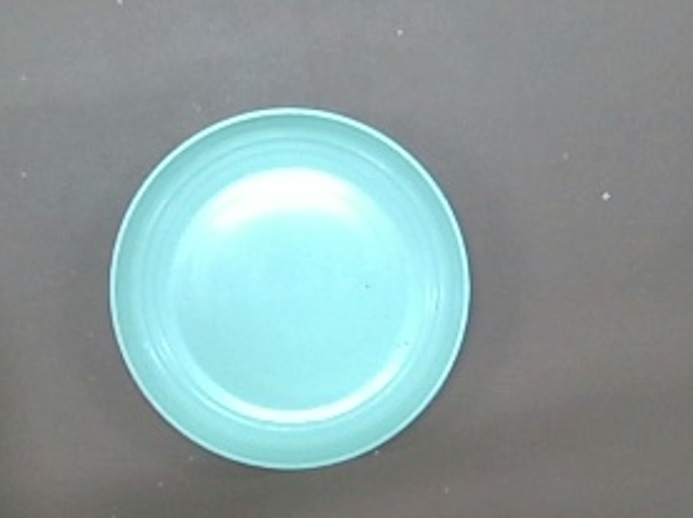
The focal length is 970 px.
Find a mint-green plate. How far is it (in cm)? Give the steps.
Position in the image: (291, 289)
Edge pixels: (111, 290), (469, 290)
Apparent span = 469 - 111 = 358 px
True span: about 20.0 cm
Depth = focal length * true span / apparent span = 970 * 20.0 / 358 = 54.2 cm
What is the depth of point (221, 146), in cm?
53.1
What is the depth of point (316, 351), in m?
0.562
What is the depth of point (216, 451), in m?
0.555
